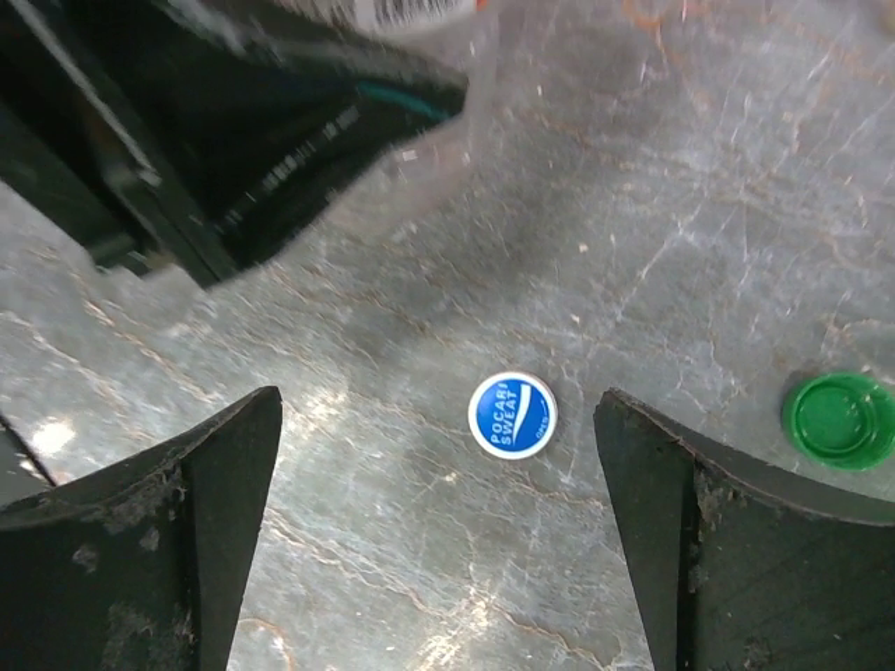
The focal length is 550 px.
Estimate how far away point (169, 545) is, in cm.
8.9
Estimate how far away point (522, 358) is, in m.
0.200
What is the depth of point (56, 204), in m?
0.104
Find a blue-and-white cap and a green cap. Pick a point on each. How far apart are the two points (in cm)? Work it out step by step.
Blue-and-white cap: at (511, 406), depth ≈ 18.4 cm
Green cap: at (836, 413), depth ≈ 17.6 cm
Offset in the image plane ≈ 10.5 cm
Depth offset = 18.4 - 17.6 = 0.8 cm
Straight-line distance = sqrt(offset in the image plane^2 + depth offset^2) = sqrt(10.5^2 + 0.8^2) = 10.5 cm
